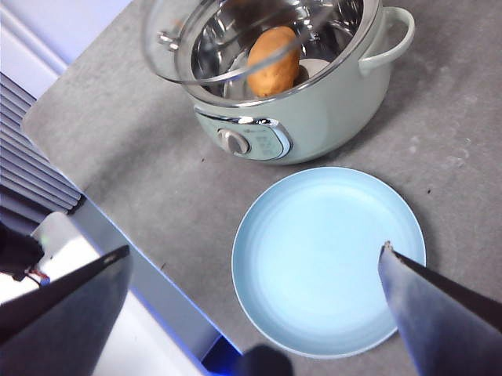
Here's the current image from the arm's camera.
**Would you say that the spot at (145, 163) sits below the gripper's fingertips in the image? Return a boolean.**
False.

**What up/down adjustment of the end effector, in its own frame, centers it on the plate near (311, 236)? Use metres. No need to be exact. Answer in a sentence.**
For the arm to point straight at the plate near (311, 236), its up/down shift in the gripper's frame is 0.12 metres down.

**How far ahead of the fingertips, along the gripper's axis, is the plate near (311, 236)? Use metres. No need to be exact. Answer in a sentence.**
The approach depth from the fingertips to the plate near (311, 236) is about 0.24 metres.

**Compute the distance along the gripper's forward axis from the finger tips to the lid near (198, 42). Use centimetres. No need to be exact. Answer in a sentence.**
Ignoring sideways offset, the lid near (198, 42) is ahead of the fingertips along the gripper's pointing direction by 37 centimetres.

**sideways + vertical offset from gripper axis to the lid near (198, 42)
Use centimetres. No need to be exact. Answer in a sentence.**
To center the lid near (198, 42) on the tool axis, the gripper moves 7 centimetres to the left and 8 centimetres up.

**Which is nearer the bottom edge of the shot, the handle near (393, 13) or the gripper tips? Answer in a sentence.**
The gripper tips are closer to the bottom edge than the handle near (393, 13).

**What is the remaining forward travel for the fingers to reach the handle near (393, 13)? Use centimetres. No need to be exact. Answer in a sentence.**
The approach depth from the fingertips to the handle near (393, 13) is about 28 centimetres.

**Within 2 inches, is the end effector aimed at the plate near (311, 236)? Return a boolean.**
false

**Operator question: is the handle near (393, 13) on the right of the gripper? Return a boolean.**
true

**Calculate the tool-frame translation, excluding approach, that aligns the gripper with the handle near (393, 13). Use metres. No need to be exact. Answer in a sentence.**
To line the gripper up with the handle near (393, 13) in its own frame, it should move 0.14 metres to the right and 0.11 metres up.

